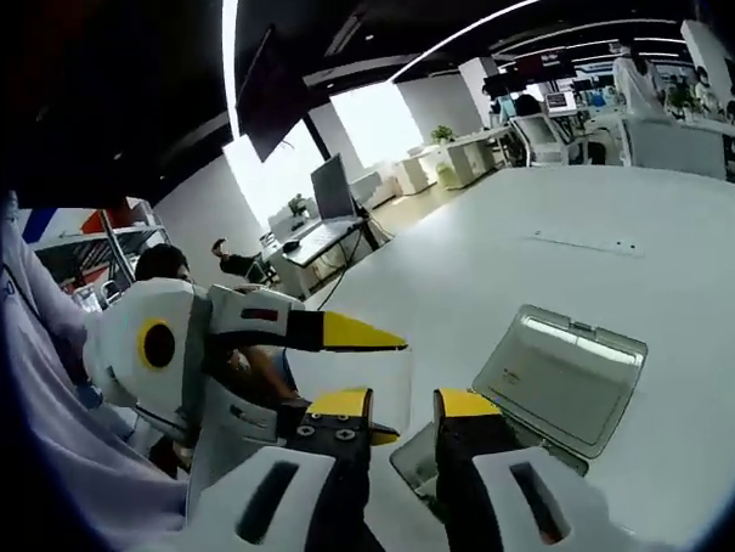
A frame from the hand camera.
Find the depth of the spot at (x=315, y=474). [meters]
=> It's roughly 0.053 m from the lens.
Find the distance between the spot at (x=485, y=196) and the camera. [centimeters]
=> The spot at (x=485, y=196) sits about 87.9 cm away.
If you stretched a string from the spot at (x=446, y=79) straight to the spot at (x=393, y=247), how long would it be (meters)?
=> About 6.393 m.
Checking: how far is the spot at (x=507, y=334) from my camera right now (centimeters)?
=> Looks like 26.1 cm.
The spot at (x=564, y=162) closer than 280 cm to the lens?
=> yes
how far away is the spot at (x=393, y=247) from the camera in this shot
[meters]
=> About 0.849 m from the camera.
